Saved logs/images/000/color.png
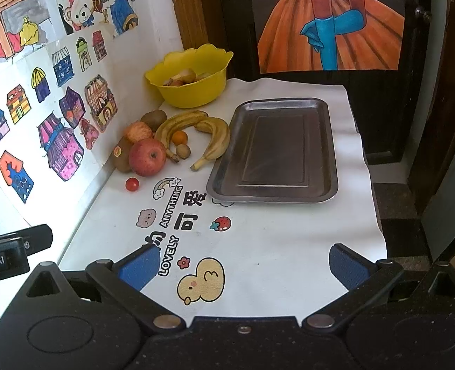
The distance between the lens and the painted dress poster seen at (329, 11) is 73.1 cm.
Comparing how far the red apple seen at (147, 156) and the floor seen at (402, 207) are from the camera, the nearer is the red apple.
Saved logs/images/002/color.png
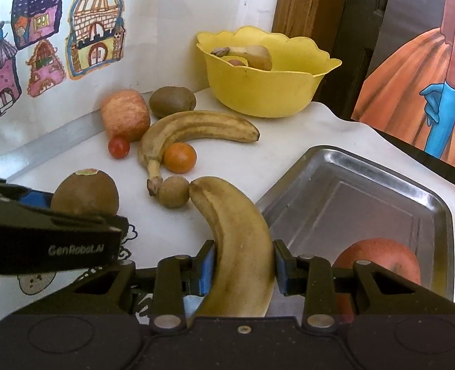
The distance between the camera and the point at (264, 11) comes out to 42.4 cm.
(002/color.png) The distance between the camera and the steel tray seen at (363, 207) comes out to 25.8 cm.
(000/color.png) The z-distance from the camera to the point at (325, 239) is 33.2 cm.
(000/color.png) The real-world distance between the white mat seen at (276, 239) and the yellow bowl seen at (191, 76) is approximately 42.4 cm.
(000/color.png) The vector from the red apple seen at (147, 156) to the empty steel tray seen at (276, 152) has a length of 23.4 cm.
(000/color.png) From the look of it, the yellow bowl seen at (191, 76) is 57.2 cm from the camera.
